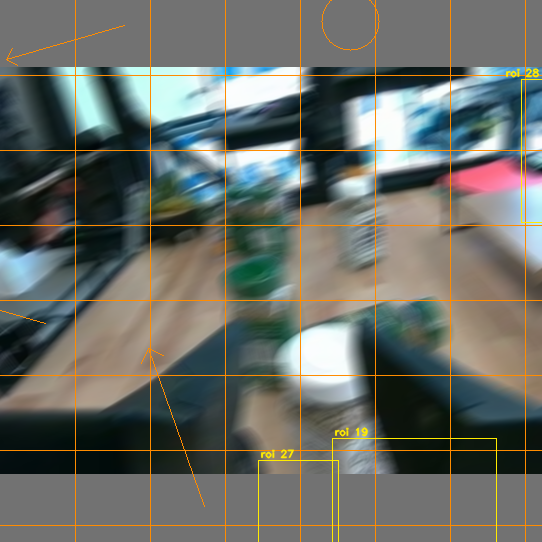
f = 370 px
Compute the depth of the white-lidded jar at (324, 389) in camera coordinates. around 6.3 inches
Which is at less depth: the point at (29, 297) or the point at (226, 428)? the point at (226, 428)
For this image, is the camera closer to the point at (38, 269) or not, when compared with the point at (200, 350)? no
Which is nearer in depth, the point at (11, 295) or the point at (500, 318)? the point at (500, 318)
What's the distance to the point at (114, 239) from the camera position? around 29.8 inches
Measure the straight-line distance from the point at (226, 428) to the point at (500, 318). around 13.3 inches
